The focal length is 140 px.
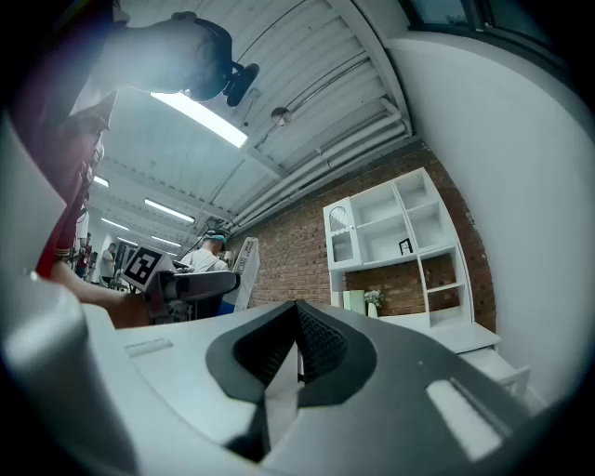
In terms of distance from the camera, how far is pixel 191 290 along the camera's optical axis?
154mm

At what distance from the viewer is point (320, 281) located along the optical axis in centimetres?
159.5

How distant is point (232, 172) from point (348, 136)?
190.3 centimetres

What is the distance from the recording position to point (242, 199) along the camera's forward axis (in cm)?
288.8

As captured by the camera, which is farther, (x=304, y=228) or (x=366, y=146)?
(x=304, y=228)

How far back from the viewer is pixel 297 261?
75.89 inches

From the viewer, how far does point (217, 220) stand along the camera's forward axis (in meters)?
3.622

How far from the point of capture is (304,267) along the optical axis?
182.1 centimetres

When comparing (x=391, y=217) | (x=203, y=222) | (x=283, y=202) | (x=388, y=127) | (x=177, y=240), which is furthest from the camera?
(x=177, y=240)

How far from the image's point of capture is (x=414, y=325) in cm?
76.9

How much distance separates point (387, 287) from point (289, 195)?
72.44 inches

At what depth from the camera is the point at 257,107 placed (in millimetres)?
1261

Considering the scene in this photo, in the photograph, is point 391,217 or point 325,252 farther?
point 325,252

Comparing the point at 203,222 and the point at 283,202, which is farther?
the point at 203,222

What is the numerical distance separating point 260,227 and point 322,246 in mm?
1631

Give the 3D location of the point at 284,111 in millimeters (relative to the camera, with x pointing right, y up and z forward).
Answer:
(-122, 1155, 1061)

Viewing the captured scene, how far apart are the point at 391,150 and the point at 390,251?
4.182 ft

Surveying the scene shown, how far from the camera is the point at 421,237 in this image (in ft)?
3.150

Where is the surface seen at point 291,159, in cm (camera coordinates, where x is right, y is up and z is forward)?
(-10.1, 116.1, 201.3)

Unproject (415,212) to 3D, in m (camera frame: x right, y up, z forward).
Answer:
(0.908, 0.173, 0.900)

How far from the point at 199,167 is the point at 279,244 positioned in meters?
1.951

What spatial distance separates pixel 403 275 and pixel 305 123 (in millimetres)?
1995

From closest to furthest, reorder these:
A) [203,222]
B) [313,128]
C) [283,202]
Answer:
[313,128] < [283,202] < [203,222]
